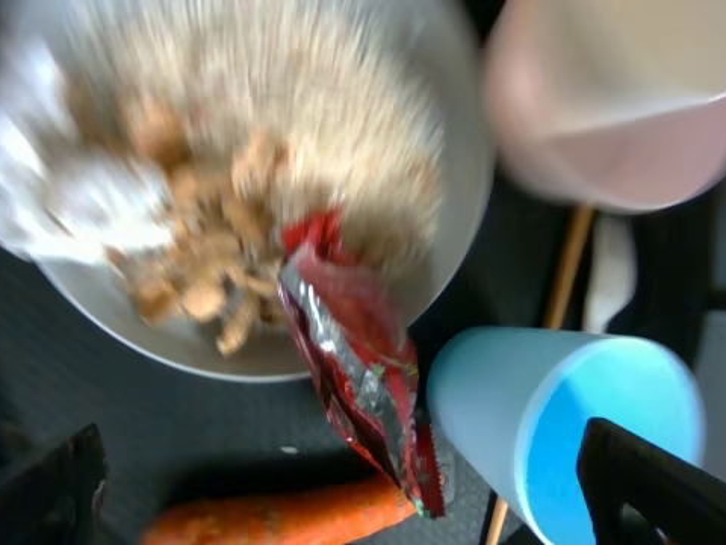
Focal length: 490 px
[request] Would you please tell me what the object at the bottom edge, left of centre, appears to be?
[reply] It looks like an orange carrot.
[request] What's the along-axis gap between the gripper tips and the wrapper seen at (353, 348)? [millimeters] Just the number.
[reply] 62
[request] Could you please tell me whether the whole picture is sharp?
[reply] No, much of it is blurred, especially towards the top.
[request] How far left/right must the TCP travel to sit in line with the wrapper seen at (353, 348)? [millimeters]
[reply] right 3
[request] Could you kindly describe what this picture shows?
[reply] A shiny red wrapper lies over the rim of a grey bowl holding a pale bristly mass, brown pieces and crumpled clear or whitish material, with a carrot, a light blue cup and a pale pink cup nearby on a dark surface.
